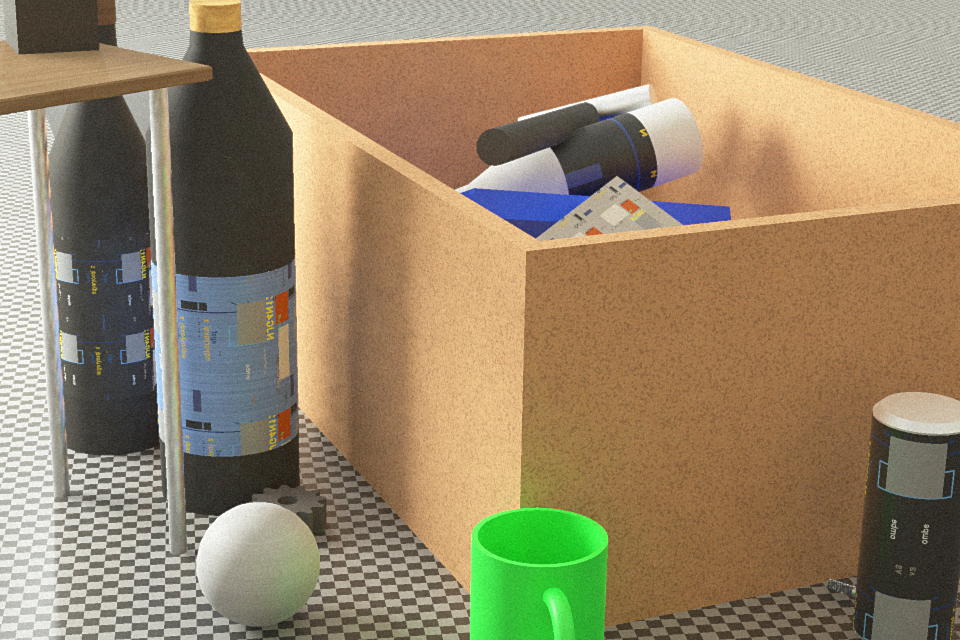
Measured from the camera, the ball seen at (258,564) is 0.9 m away.
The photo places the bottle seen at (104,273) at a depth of 1.1 m.
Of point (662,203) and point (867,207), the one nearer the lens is point (867,207).
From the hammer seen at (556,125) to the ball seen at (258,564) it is 0.5 m.
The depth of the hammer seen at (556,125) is 1.3 m.
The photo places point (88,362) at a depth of 1.2 m.
